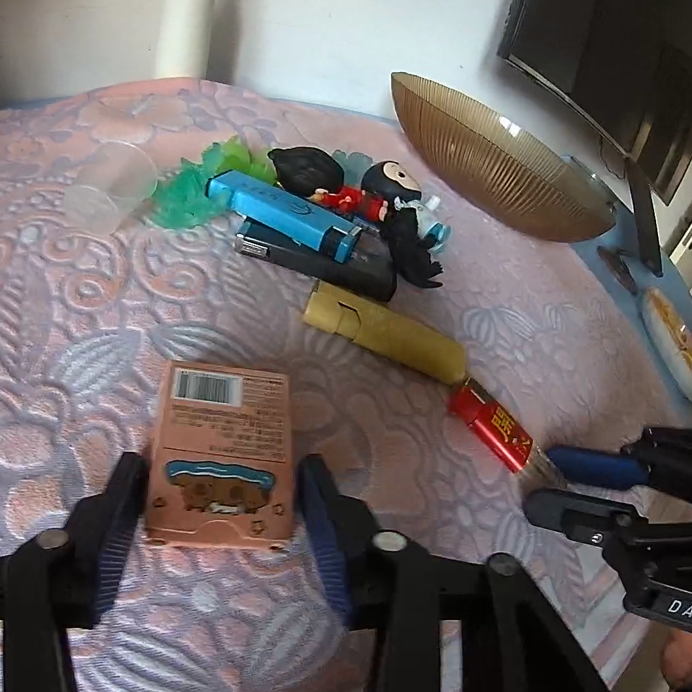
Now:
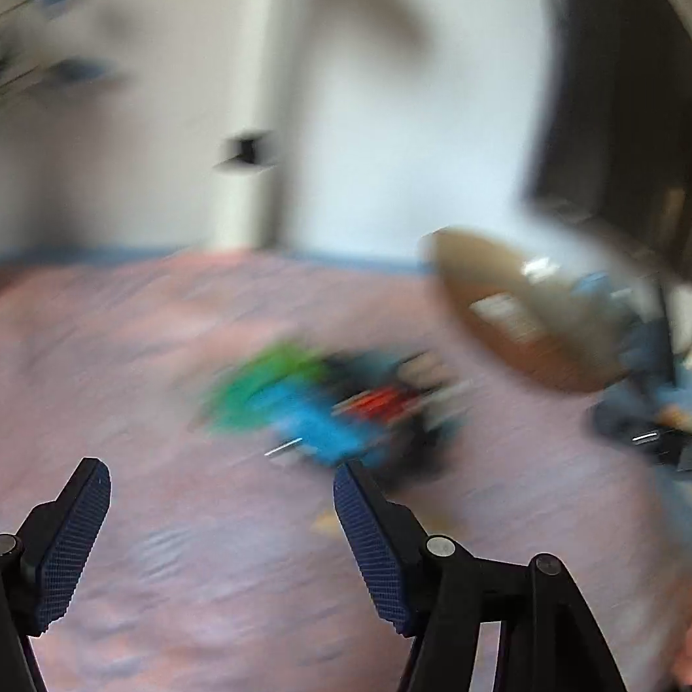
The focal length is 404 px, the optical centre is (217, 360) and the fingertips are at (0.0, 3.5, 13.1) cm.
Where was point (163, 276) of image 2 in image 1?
[102, 100]
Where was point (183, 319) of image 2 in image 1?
[124, 131]
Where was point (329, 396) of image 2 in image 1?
[295, 190]
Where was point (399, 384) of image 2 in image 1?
[369, 190]
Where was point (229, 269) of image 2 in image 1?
[175, 91]
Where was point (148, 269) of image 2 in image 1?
[85, 97]
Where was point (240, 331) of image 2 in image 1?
[189, 137]
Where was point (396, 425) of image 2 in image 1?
[373, 224]
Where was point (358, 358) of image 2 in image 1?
[324, 162]
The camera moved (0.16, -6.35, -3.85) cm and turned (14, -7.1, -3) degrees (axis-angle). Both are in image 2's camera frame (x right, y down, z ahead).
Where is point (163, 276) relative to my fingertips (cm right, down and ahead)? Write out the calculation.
Match in image 1: (102, 100)
Lens distortion: too large to triangulate
Estimated depth: about 34.9 cm
Right of the camera = (x - centre x) * depth / focal length = (163 - 217) * 34.9 / 404 = -4.7 cm
Down from the camera = (y - centre y) * depth / focal length = (276 - 360) * 34.9 / 404 = -7.3 cm
Offset = (right, down, depth) - fingertips = (-4.7, -7.3, 34.9) - (0.0, 3.5, 13.1) = (-4.7, -10.8, 21.8) cm
Between the fingers? no
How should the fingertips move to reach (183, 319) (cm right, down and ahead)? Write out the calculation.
Match in image 1: (124, 131)
Lens distortion: too large to triangulate
Estimated depth: about 31.5 cm
Right of the camera = (x - centre x) * depth / focal length = (183 - 217) * 31.5 / 404 = -2.7 cm
Down from the camera = (y - centre y) * depth / focal length = (319 - 360) * 31.5 / 404 = -3.2 cm
Offset = (right, down, depth) - fingertips = (-2.7, -3.2, 31.5) - (0.0, 3.5, 13.1) = (-2.7, -6.7, 18.4) cm
Between the fingers? no
